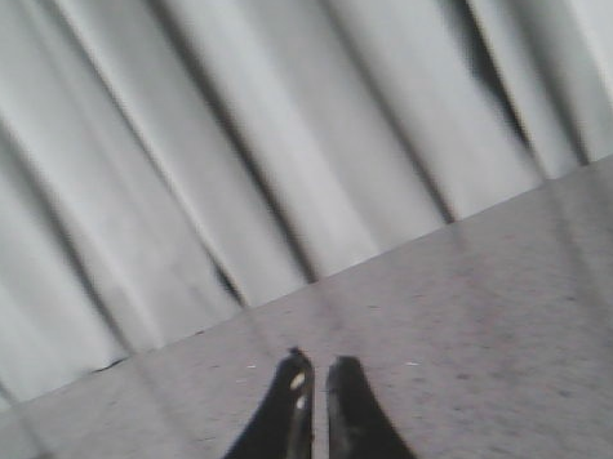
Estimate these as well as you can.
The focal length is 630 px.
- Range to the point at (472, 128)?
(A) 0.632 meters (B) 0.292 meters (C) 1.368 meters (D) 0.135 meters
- A
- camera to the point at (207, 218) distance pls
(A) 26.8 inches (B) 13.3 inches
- A
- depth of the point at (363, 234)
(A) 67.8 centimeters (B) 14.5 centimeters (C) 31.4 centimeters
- A
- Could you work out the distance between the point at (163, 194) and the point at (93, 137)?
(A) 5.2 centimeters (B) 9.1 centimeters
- B
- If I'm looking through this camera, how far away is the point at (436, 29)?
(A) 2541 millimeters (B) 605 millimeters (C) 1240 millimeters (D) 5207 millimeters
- B
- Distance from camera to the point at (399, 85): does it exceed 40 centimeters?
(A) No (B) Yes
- B
